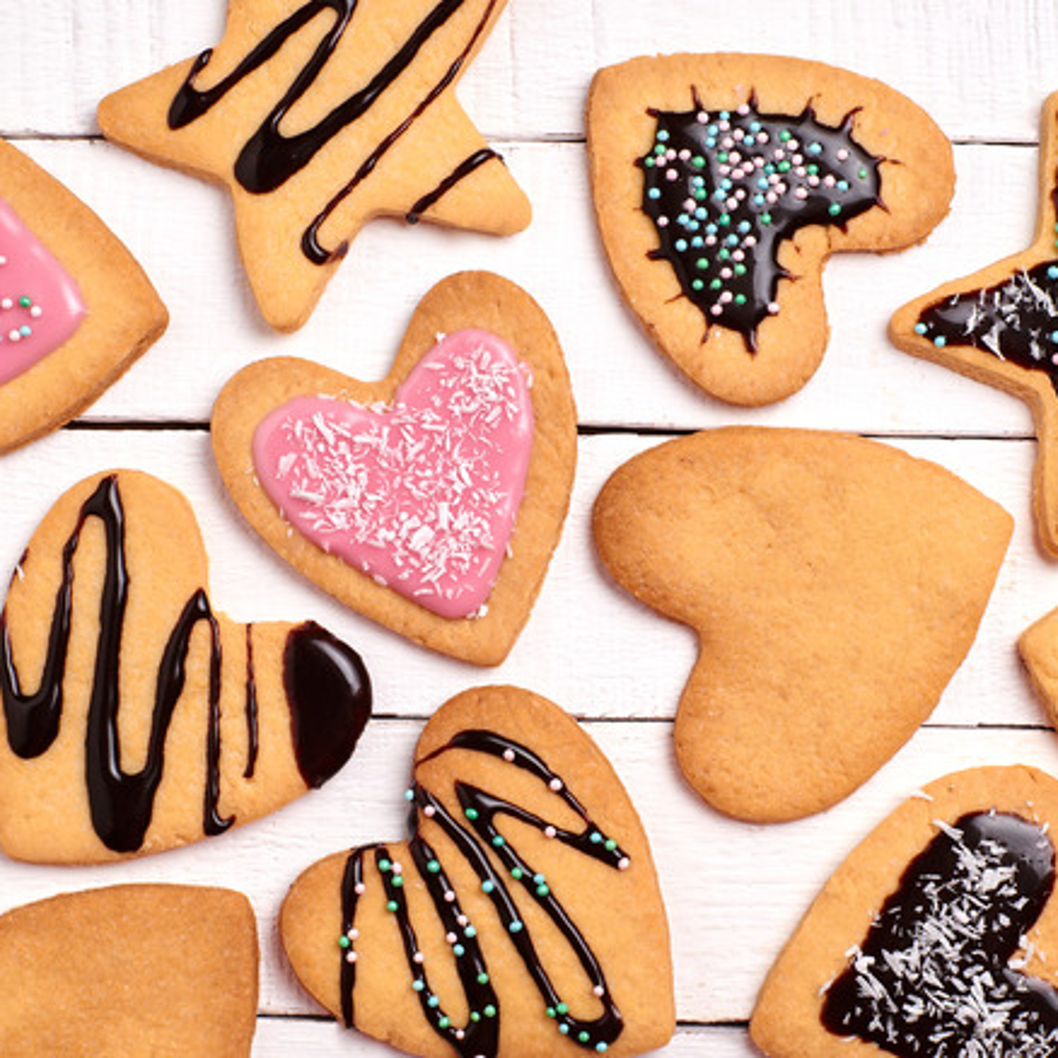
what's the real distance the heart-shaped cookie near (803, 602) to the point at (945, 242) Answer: 6.9cm
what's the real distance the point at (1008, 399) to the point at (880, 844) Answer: 7.9cm
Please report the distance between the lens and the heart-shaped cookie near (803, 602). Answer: 33.3cm
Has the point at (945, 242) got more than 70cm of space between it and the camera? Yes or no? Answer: no
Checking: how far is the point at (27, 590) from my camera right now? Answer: 33.6cm
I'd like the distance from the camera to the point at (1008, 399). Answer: 34.5cm
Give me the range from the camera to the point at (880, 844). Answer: 33.4cm
